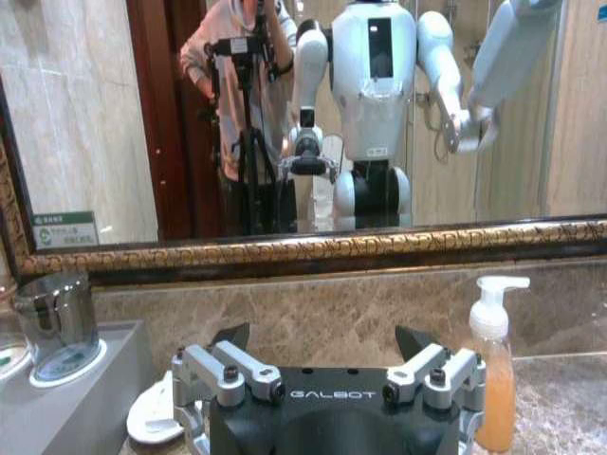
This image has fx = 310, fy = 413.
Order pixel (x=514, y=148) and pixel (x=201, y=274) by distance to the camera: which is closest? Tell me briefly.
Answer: Should be pixel (x=201, y=274).
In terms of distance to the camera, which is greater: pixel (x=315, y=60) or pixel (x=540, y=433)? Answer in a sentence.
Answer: Pixel (x=315, y=60) is more distant.
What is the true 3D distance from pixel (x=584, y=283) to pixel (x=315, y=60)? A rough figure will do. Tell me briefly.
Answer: Roughly 65 cm in a straight line.
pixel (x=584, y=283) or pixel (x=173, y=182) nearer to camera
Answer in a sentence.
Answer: It looks like pixel (x=584, y=283) is nearer.
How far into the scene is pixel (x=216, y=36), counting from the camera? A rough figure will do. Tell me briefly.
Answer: Maybe 109 cm.
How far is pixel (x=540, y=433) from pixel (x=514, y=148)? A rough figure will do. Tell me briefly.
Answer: ~195 cm
